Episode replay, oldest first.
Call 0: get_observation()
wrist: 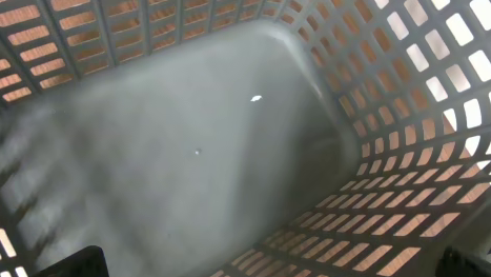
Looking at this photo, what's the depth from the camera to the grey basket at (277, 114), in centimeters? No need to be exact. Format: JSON {"value_cm": 39}
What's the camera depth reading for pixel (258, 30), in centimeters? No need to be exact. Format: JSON {"value_cm": 40}
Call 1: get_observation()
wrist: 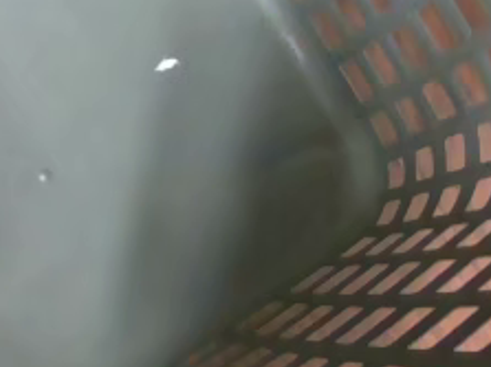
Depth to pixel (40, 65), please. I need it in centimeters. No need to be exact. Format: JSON {"value_cm": 36}
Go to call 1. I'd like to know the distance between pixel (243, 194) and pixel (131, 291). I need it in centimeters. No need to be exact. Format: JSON {"value_cm": 8}
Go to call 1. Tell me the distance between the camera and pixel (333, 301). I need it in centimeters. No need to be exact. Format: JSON {"value_cm": 33}
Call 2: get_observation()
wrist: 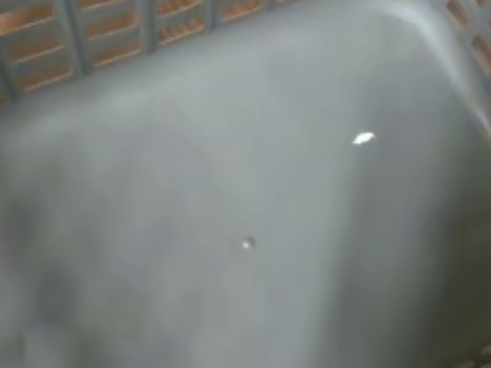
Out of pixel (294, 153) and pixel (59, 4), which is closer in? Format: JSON {"value": "pixel (59, 4)"}
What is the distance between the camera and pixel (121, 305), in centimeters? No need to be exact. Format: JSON {"value_cm": 39}
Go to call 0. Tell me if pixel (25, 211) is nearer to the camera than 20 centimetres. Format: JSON {"value": false}
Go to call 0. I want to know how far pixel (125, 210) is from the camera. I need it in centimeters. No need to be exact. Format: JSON {"value_cm": 33}
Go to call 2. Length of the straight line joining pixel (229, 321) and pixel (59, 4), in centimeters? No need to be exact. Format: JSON {"value_cm": 18}
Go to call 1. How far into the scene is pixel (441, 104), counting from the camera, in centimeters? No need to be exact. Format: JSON {"value_cm": 37}
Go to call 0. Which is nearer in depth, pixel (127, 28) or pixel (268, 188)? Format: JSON {"value": "pixel (127, 28)"}
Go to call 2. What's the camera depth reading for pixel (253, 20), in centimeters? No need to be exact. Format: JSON {"value_cm": 44}
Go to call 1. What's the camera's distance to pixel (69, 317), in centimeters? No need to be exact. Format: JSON {"value_cm": 34}
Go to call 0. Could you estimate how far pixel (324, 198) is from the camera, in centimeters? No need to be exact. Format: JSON {"value_cm": 37}
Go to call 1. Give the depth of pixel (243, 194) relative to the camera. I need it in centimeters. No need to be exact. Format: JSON {"value_cm": 39}
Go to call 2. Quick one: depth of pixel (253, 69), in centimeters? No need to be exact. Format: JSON {"value_cm": 44}
